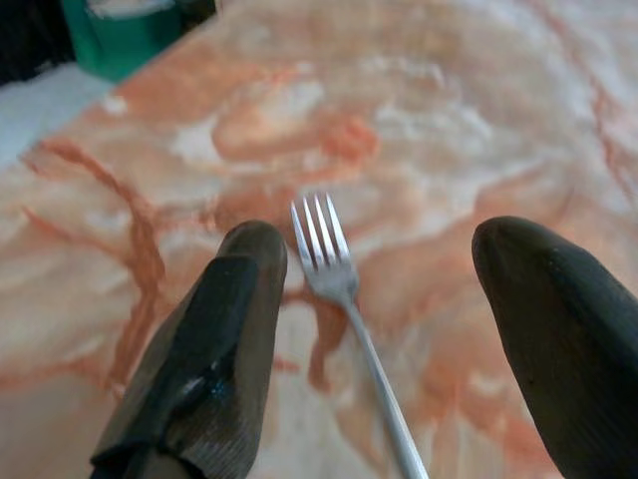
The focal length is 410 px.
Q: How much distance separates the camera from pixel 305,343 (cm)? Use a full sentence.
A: The estimated depth of pixel 305,343 from the camera is 16.9 centimeters.
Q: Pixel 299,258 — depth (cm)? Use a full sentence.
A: Looking through the camera, pixel 299,258 is about 19.5 centimeters away.
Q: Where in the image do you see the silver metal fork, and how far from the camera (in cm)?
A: 333,274, 19.0 centimeters
